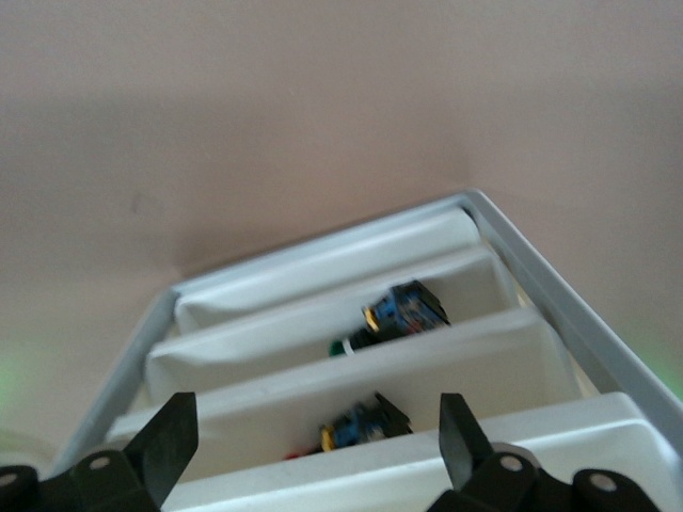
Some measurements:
Pixel column 29, row 18 or the drawer at column 353, row 368: which one is farther away from the camera?
Answer: pixel column 29, row 18
Pixel column 658, row 477 or pixel column 521, row 75: which one is farther away from the camera?
Answer: pixel column 521, row 75
Pixel column 623, row 47 or pixel column 560, row 425: which one is farther away from the camera?
Answer: pixel column 623, row 47
the depth at pixel column 12, row 282, in centimetres?
Answer: ~37cm
How far does pixel column 139, row 307 lie from the point of view of this shot, in centimetres?
Answer: ~39cm
Distance from the drawer at column 353, row 368 to pixel column 521, row 75, in centimetres?
Answer: ~24cm
Please estimate how far pixel column 139, row 307 lies from pixel column 658, row 477. Answer in centimetres.
Answer: ~39cm
